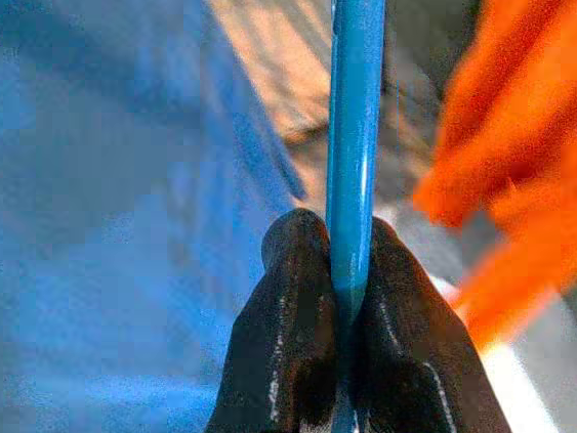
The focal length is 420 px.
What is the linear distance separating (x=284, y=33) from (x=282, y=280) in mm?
1002

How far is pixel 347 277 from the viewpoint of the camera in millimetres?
69

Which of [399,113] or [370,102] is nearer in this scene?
[370,102]

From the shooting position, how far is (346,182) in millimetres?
68

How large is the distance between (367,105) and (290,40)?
0.974 m

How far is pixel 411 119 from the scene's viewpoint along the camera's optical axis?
0.887m

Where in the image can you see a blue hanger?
(356, 115)

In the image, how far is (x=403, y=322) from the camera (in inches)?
2.43

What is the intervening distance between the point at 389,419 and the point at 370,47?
0.058 m

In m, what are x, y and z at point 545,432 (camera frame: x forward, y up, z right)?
(0.680, -0.361, 0.429)

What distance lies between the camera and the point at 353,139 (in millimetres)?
68

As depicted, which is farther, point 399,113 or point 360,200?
point 399,113

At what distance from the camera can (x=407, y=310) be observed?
0.208ft

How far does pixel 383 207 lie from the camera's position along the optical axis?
0.843m

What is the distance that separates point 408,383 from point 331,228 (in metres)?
0.026

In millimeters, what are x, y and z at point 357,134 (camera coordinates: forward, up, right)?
(68, 13, 11)

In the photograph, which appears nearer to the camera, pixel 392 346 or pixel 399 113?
pixel 392 346

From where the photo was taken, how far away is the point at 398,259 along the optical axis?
2.93 inches
